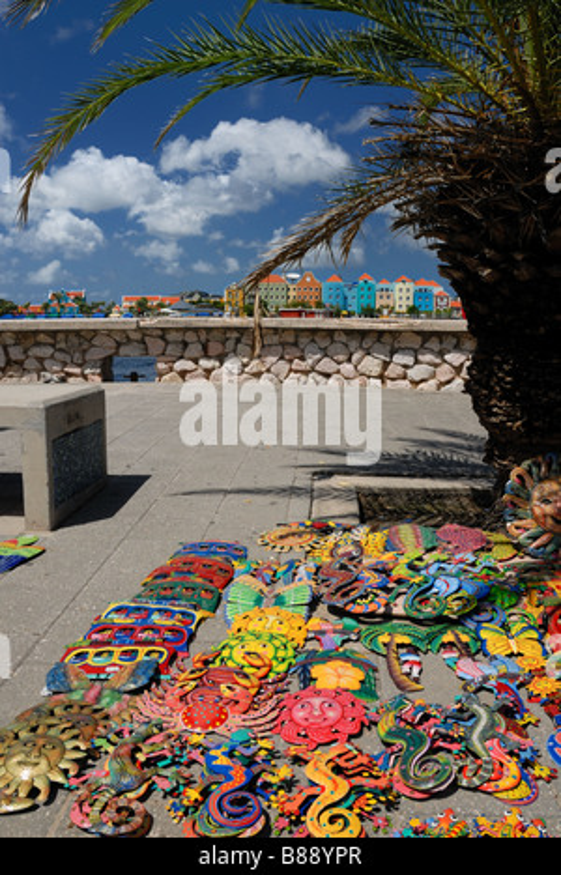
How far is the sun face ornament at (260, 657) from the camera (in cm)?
318.2
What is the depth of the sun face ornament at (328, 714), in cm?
268.6
